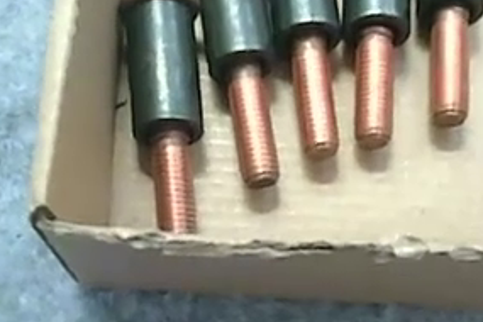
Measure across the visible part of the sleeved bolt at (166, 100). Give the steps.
Actual size ≈ 1.7 cm
Edge pixels: (130, 102), (200, 99)
Size in pixels = √((200 − 130)² + (102 − 99)²) = 70 px
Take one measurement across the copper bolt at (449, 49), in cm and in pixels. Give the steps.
Actual size ≈ 3.2 cm
Edge pixels: (449, 7), (449, 126)
Size in pixels = 126 − 7 = 119 px
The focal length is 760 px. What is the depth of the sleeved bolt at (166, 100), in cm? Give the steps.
Distance from the camera = focal length × actual size / size in pixels = 760 × 1.7 / 70 = 18.5 cm
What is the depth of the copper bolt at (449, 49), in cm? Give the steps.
Distance from the camera = focal length × actual size / size in pixels = 760 × 3.2 / 119 = 20.4 cm
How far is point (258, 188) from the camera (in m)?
0.196
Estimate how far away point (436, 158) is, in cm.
19.9
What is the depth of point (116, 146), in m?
0.199
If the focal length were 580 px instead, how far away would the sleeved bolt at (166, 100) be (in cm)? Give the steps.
Distance from the camera = focal length × actual size / size in pixels = 580 × 1.7 / 70 = 14.1 cm
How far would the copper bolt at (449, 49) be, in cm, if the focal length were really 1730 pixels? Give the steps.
Distance from the camera = focal length × actual size / size in pixels = 1730 × 3.2 / 119 = 46.5 cm
